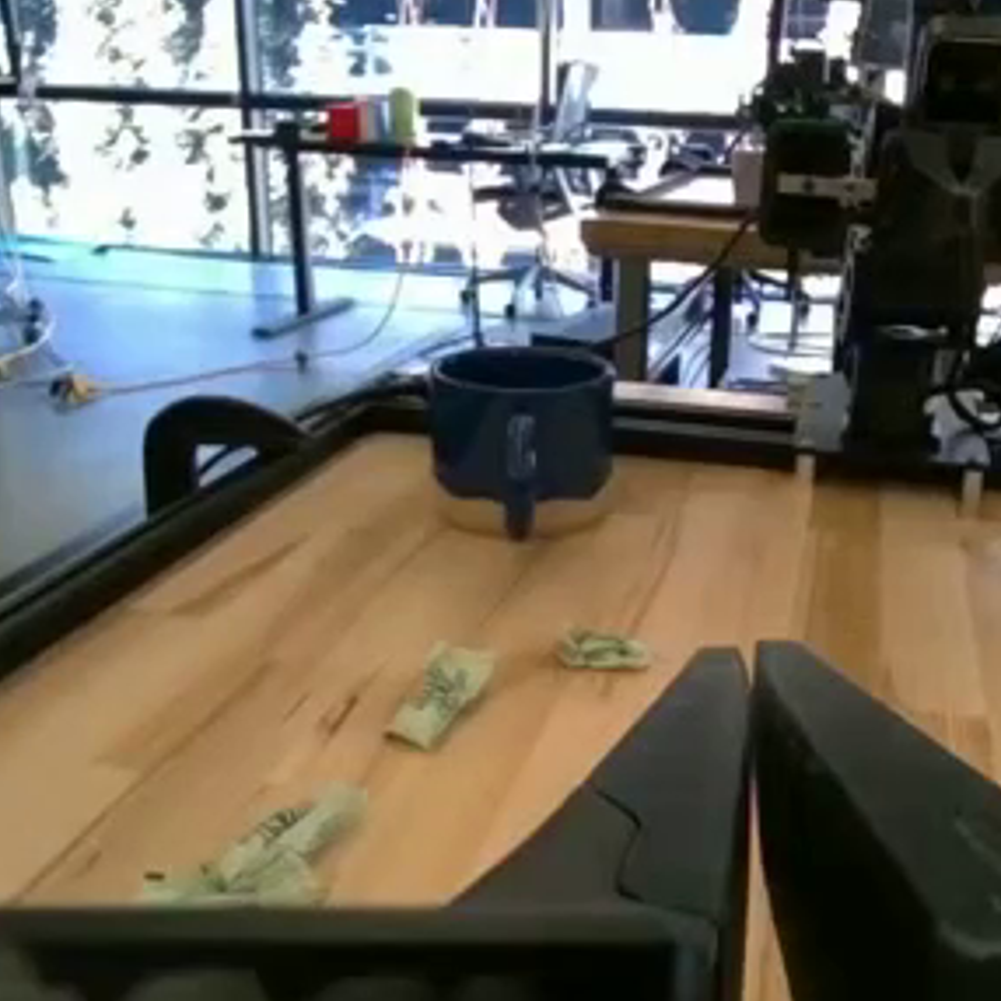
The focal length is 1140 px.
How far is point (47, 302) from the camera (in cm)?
472.4
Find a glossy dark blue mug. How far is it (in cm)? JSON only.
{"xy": [519, 397], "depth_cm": 59.8}
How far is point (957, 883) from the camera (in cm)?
6.2
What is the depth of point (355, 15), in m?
4.493
